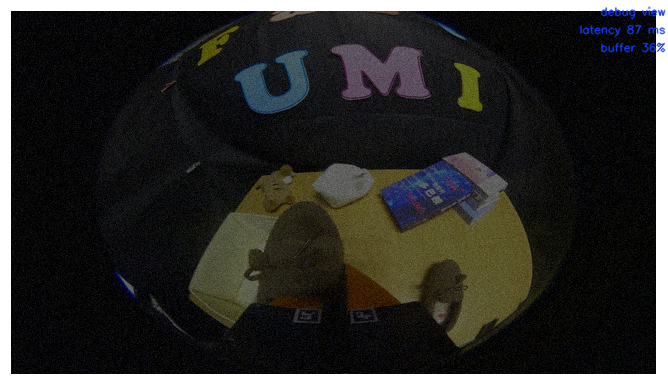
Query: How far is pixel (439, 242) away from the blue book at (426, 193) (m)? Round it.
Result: 0.17 m
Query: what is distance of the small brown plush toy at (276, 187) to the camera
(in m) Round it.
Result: 0.60 m
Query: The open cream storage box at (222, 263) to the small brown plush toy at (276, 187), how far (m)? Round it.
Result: 0.38 m
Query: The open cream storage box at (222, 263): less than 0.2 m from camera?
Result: no
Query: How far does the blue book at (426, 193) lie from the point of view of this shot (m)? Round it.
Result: 0.44 m
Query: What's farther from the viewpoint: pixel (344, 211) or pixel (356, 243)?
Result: pixel (344, 211)
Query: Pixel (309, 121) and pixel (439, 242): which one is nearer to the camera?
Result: pixel (439, 242)
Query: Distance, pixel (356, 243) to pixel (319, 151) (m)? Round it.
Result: 0.50 m
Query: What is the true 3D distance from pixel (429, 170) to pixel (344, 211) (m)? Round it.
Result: 0.34 m
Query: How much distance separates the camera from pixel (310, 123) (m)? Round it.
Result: 0.62 m
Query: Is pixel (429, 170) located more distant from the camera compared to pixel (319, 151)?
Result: no
